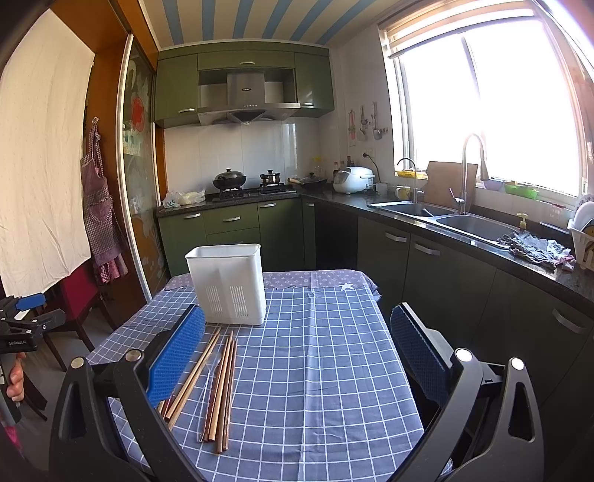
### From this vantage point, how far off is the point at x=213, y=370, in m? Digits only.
0.32

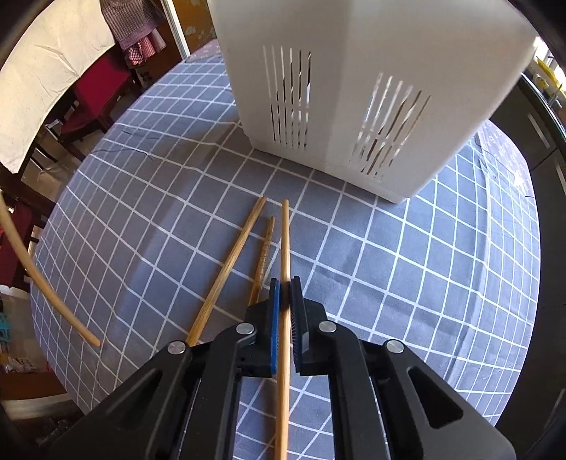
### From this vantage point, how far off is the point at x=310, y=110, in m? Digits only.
0.10

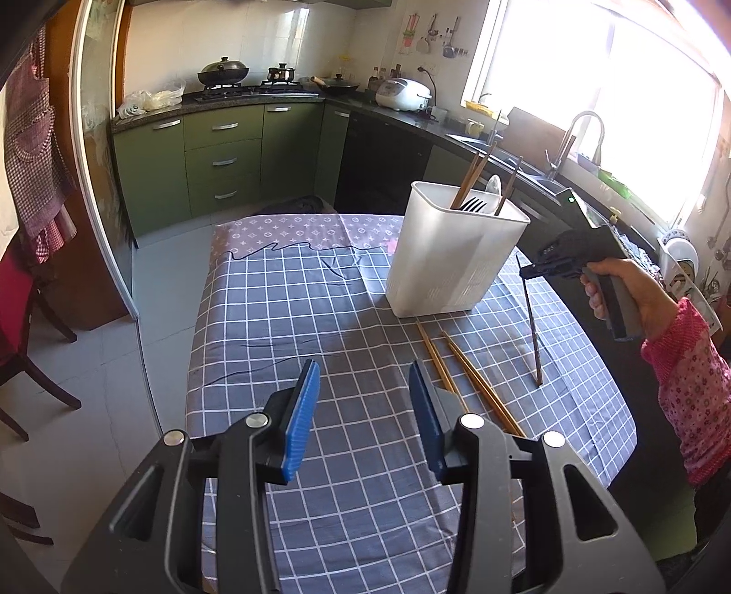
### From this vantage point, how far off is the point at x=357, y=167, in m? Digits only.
1.45

